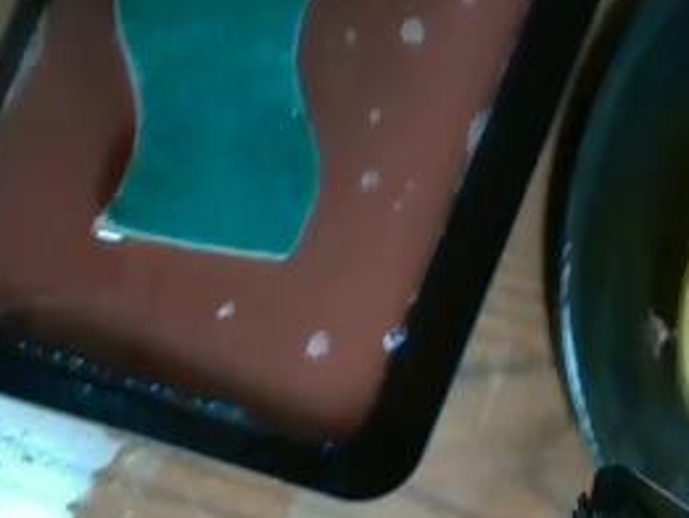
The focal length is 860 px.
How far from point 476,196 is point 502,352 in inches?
2.81

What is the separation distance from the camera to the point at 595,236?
375 mm

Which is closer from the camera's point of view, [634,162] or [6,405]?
[6,405]

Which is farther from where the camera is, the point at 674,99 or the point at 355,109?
the point at 674,99

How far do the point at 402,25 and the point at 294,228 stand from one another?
96mm

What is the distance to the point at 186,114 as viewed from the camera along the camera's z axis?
0.283 m

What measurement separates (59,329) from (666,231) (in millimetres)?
262

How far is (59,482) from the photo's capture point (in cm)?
31.2

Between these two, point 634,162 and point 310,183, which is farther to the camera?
point 634,162

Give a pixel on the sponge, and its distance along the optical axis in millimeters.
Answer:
[212,67], 283 millimeters

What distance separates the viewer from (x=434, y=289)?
1.149 feet

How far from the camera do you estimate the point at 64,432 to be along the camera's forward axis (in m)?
0.310

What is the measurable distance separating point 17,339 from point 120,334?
0.118ft

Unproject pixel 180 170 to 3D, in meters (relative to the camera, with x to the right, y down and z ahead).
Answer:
(-0.055, -0.030, 0.283)

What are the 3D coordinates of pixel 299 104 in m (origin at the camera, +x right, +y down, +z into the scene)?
(-0.016, -0.055, 0.301)

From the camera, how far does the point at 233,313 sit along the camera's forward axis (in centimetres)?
32.4

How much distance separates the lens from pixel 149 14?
0.275 m

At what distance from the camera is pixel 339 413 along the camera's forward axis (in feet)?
1.133
